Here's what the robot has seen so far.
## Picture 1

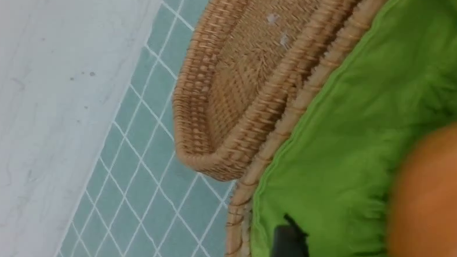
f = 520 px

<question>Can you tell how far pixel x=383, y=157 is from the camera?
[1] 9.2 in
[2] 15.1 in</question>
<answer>1</answer>
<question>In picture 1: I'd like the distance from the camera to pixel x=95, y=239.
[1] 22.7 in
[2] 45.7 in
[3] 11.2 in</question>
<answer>1</answer>
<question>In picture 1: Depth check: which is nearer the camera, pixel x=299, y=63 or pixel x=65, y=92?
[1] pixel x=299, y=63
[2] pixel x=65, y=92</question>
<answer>1</answer>
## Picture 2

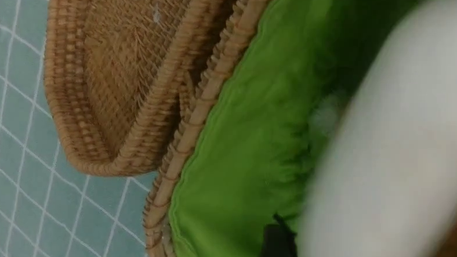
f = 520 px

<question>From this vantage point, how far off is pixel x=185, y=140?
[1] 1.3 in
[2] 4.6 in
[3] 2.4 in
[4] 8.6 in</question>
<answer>4</answer>
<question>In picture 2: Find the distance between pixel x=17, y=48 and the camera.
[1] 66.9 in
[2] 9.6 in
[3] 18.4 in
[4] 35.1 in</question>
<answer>3</answer>
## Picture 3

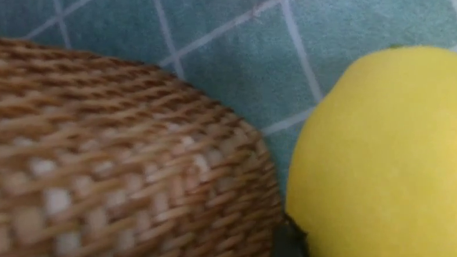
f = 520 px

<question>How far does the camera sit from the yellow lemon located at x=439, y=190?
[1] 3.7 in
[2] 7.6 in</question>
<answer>1</answer>
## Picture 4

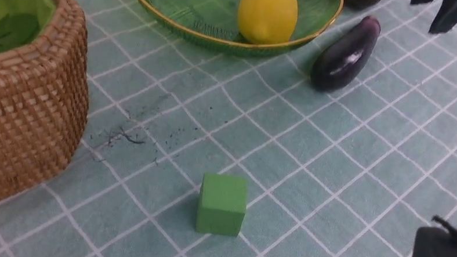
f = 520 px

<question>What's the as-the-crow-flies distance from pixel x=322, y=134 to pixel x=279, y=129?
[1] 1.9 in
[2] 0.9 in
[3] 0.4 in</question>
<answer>1</answer>
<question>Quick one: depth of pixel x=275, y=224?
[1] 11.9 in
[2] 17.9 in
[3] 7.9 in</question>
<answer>2</answer>
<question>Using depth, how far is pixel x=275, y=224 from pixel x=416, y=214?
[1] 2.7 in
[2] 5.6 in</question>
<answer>2</answer>
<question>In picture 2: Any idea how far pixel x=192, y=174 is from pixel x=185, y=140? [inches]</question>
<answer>0.6 in.</answer>
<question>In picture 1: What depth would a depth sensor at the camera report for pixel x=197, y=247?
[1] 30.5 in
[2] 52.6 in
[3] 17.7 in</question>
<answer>3</answer>
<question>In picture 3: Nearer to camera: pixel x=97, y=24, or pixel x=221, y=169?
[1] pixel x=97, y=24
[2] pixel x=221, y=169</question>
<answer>2</answer>
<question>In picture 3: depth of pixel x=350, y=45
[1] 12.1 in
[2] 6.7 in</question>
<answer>2</answer>
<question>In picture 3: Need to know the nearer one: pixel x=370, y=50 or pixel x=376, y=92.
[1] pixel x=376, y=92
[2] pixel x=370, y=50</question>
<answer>1</answer>
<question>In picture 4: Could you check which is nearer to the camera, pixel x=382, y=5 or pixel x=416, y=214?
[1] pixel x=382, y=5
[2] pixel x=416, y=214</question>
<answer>2</answer>
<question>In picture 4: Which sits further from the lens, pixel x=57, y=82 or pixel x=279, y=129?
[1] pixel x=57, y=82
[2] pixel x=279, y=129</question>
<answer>2</answer>
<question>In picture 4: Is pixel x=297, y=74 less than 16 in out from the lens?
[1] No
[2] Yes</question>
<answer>1</answer>
